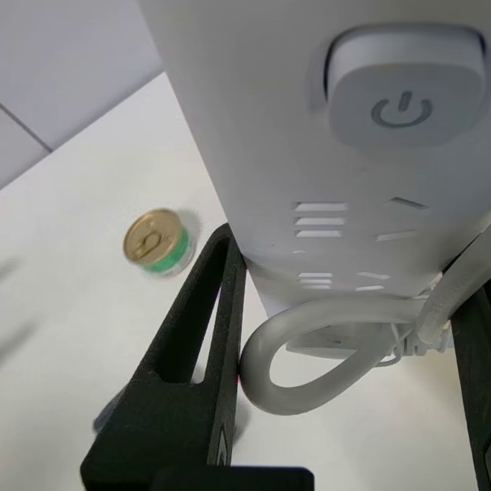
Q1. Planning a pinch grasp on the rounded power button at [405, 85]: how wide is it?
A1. 0.7 inches

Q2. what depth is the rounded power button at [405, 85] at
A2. 2.2 inches

